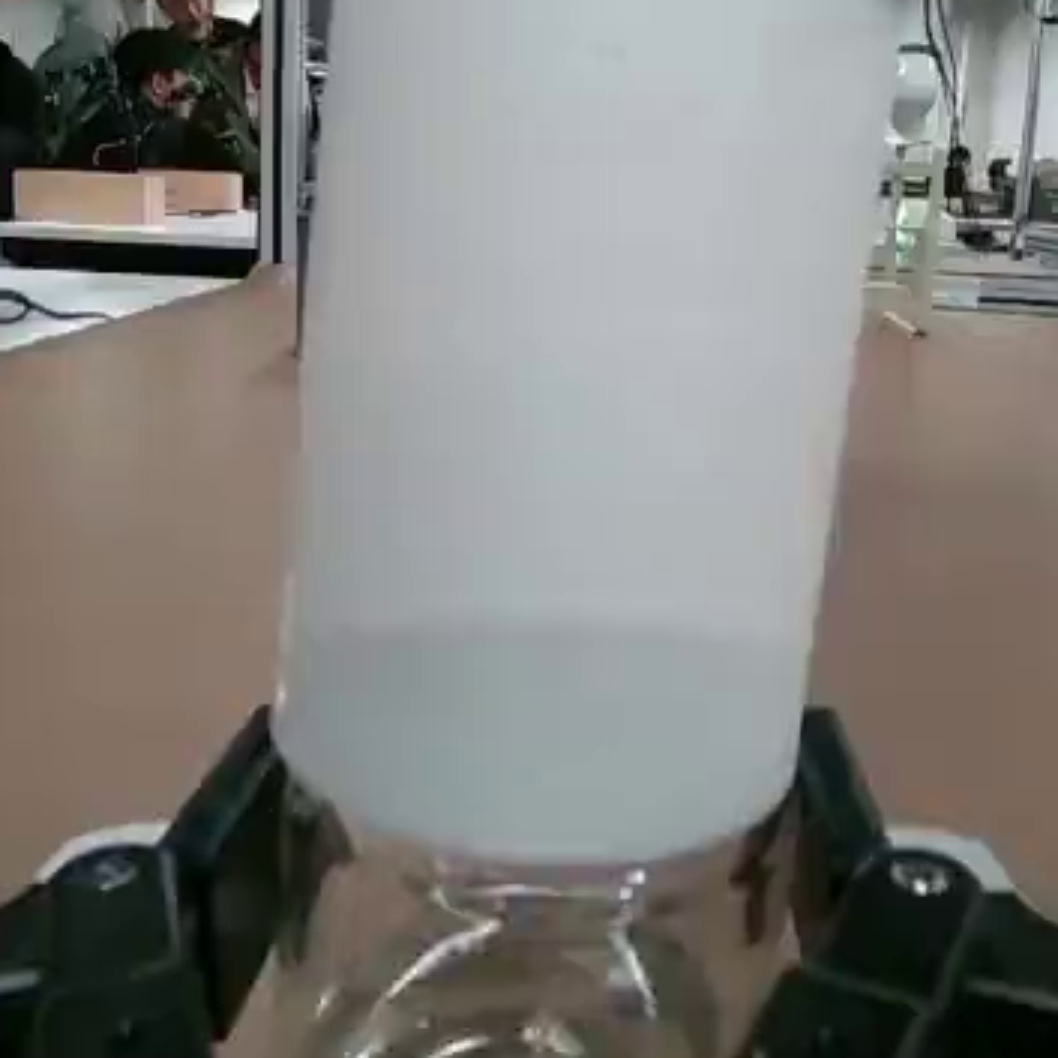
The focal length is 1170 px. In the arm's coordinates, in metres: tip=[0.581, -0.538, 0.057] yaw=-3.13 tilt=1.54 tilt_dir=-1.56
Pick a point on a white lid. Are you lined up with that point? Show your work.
White lid: pixel (582, 238)
Where the gripper would land if lowered vertically: below the image
Offset right in the image ≈ 0.004 m
Offset up in the image ≈ -0.040 m, ignoring height (the point only appears above the landing spot because of the viewpoint)
Image right, in the arm's axes = (cos(yaw), sin(yaw)) = (cos(-3.13), sin(-3.13)) = (-1.000, -0.012)
Image up, in the arm's axes = (-sin(yaw), cos(yaw)) = (0.012, -1.000)
Move = offset right · image right + offset up · image up = 0.004 · (-1.000, -0.012) + (-0.040) · (0.012, -1.000) = (-0.004, 0.040) m
Goal = tip + move = (0.581, -0.538) + (-0.004, 0.040) = (0.577, -0.498) m
Distance to move = √((-0.004)² + 0.040²) = 0.040 m
Lined up (within 0.02 m)? 0.040 ≥ 0.02, so no
